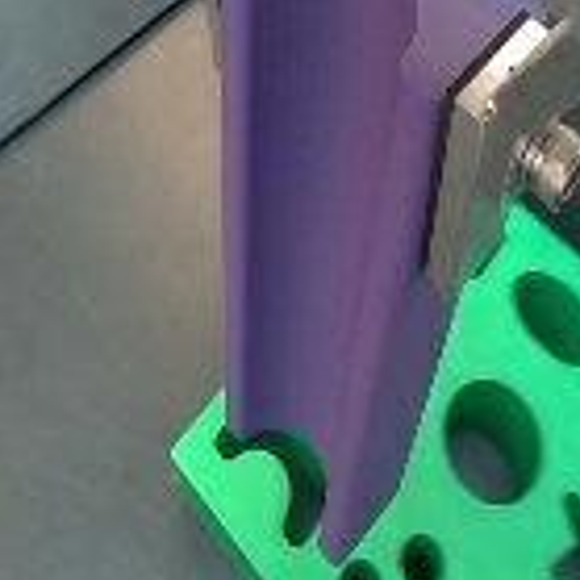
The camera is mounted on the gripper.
1. Is the spot at pixel (385, 6) less than 100 millimetres from the camera? Return a boolean.
false
2. Tell me the distance from the viewpoint to the spot at pixel (502, 285). Roughly is fine. Tell me briefly.
377 millimetres.
3. Along the viewing direction, how far away is the spot at pixel (194, 323)? Roughly is fine. Tell me briefly.
The spot at pixel (194, 323) sits about 423 millimetres away.
